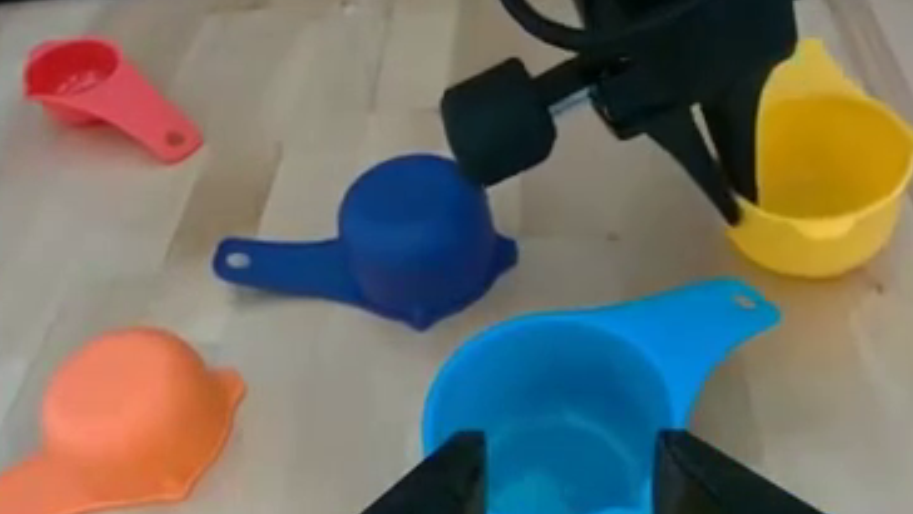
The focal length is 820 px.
Query: Please tell me the depth of the light blue cup as seen from the camera.
(1) 31 cm (2) 247 cm (3) 124 cm (4) 62 cm
Result: (1) 31 cm
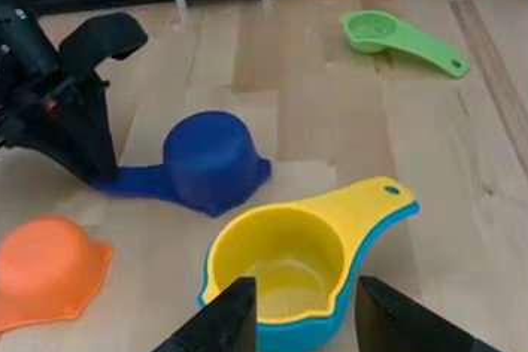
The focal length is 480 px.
Query: Please tell me the depth of the small green plastic measuring cup seen at 376,32 as seen from the camera.
(1) 23 cm (2) 48 cm (3) 11 cm
Result: (2) 48 cm
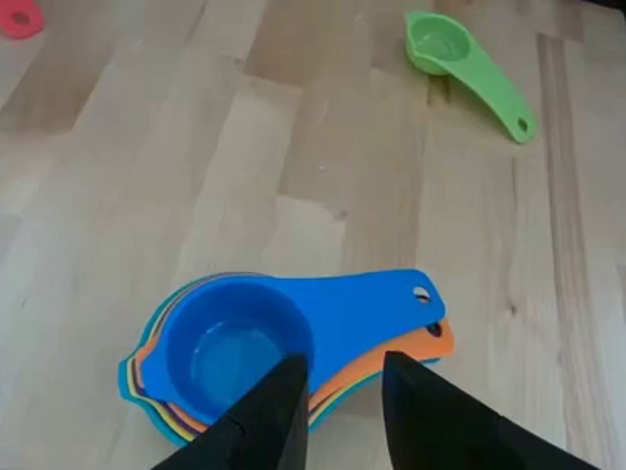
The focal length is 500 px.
Query: Please tell me the depth of the small green plastic measuring cup as seen from the camera.
(1) 64 cm (2) 39 cm
Result: (2) 39 cm
